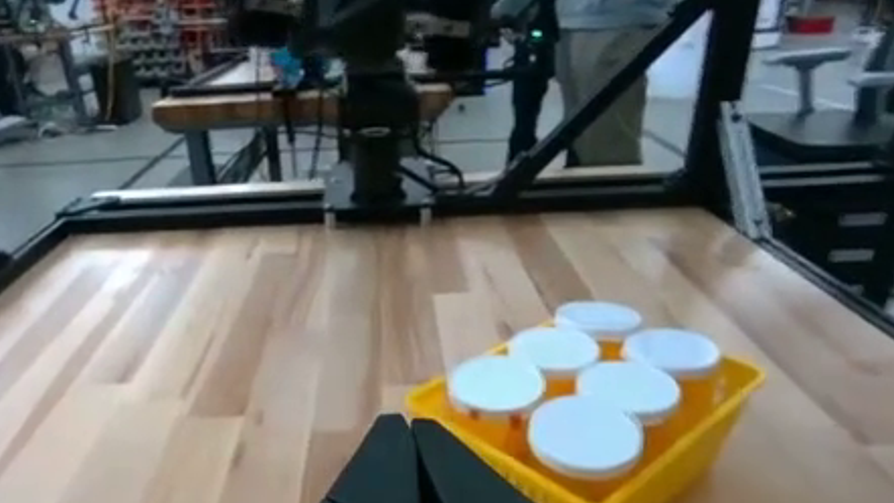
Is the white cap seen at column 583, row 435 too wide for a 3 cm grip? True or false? true
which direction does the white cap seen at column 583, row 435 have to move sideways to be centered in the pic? left
